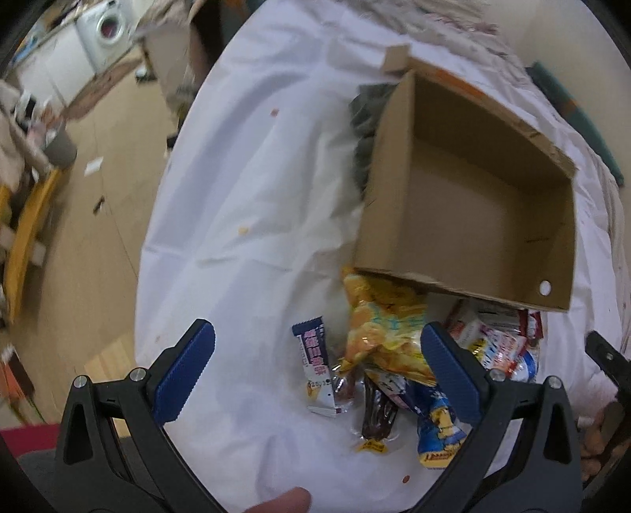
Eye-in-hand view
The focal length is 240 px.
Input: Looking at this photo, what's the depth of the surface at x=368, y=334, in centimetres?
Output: 16.3 cm.
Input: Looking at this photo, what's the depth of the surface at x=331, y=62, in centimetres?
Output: 34.9 cm.
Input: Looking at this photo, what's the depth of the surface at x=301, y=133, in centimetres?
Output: 28.1 cm.
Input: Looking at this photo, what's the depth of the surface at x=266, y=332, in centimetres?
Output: 20.5 cm.
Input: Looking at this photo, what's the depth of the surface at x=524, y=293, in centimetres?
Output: 25.7 cm.
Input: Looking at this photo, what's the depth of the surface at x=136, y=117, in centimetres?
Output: 88.8 cm.
